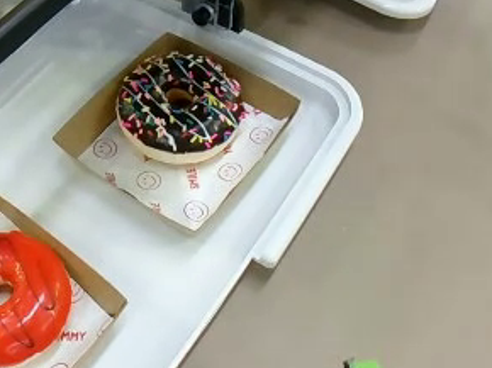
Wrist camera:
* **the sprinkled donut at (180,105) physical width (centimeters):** 9.0
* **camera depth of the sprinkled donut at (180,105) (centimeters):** 44.9
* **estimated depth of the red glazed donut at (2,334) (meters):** 0.358
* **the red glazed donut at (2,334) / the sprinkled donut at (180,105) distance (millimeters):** 208
